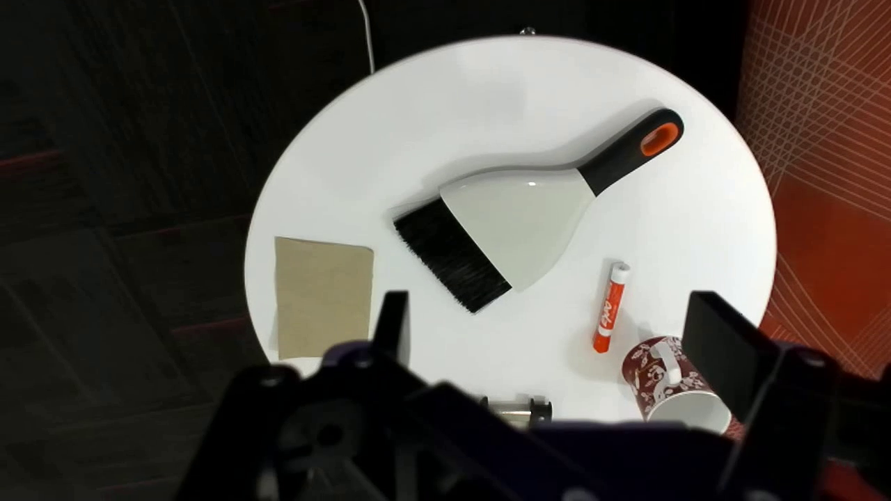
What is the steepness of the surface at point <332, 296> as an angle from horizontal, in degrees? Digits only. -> 1
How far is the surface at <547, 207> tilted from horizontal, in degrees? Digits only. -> 4
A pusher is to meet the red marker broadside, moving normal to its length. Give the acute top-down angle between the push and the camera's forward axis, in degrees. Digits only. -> 85
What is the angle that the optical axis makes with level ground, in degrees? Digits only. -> 59
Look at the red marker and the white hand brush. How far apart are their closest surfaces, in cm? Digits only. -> 7.2
